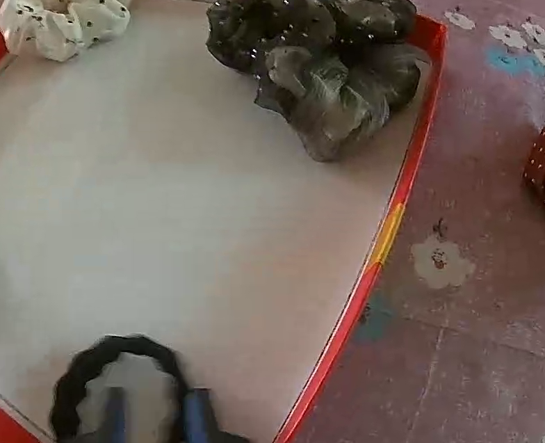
Seen from the camera, the point at <35, 370> lies at a depth of 14.4 cm.
Between the point at <45, 27> and the point at <342, 25>, the lens is nearest to the point at <342, 25>.
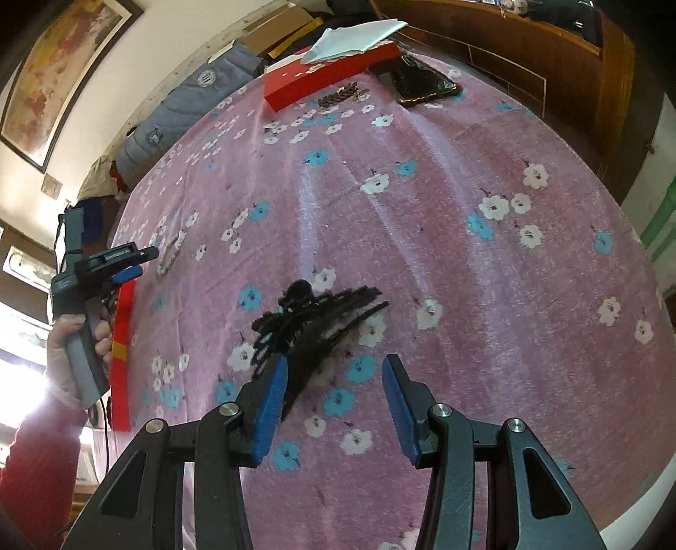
Seen from the camera, the point at <347, 298> lies at a depth of 17.2 cm.
Between the point at <301, 354> and the point at <495, 463>, the lens is nearest to the point at <495, 463>.
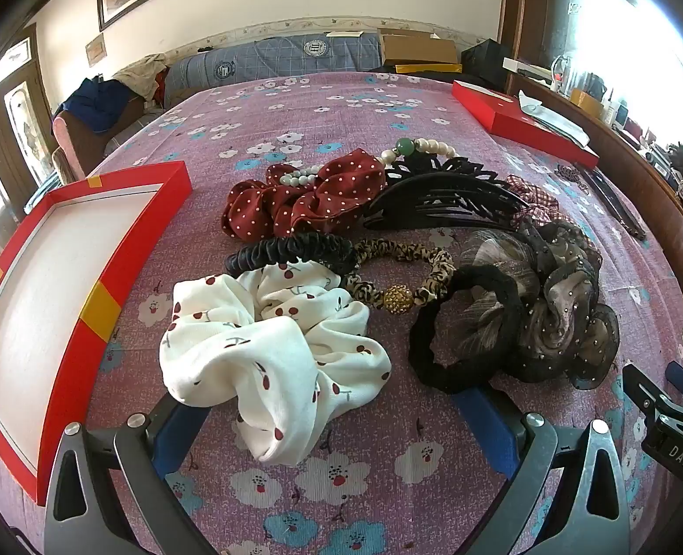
Seen from the camera, the point at <538, 254> lies at a depth of 10.7 cm.
Between the point at <182, 183> and the point at <346, 51>, the lens is nearest to the point at <182, 183>.
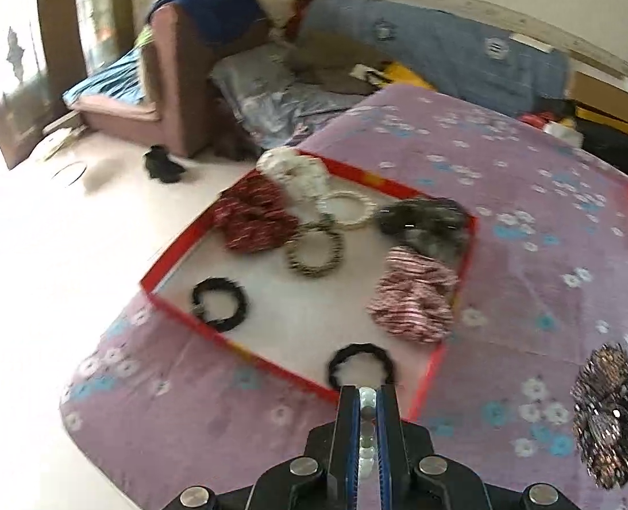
Seen from the camera, the point at <121, 279> lies at a depth of 135.9 cm.
Between the point at <620, 105> and the point at <595, 319>, the lens is nearest to the point at <595, 319>.
